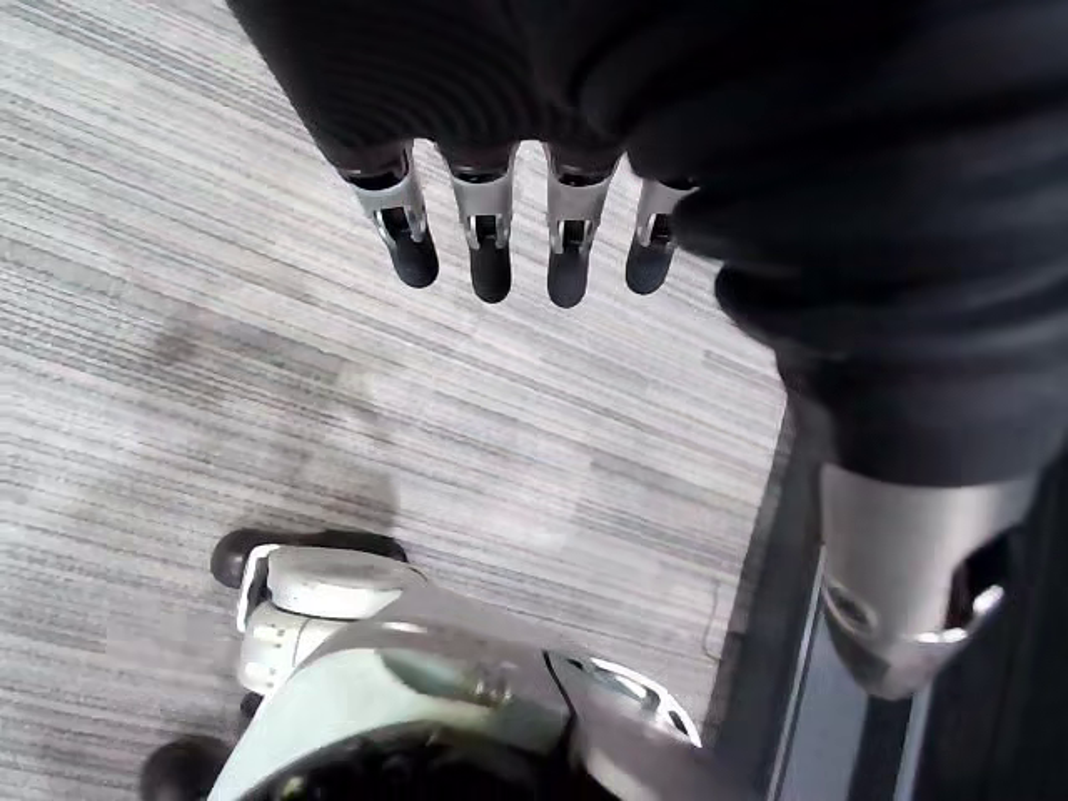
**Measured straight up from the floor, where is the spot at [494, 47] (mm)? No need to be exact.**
about 525 millimetres

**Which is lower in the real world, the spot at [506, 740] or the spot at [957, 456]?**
the spot at [506, 740]

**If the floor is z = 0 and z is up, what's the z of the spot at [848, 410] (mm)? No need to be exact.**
about 533 millimetres

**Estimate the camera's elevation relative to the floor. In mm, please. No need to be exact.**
about 587 millimetres

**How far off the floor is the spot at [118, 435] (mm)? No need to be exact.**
about 0 millimetres

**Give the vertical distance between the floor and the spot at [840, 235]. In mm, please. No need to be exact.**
about 544 millimetres

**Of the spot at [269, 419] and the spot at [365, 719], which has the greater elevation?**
the spot at [365, 719]

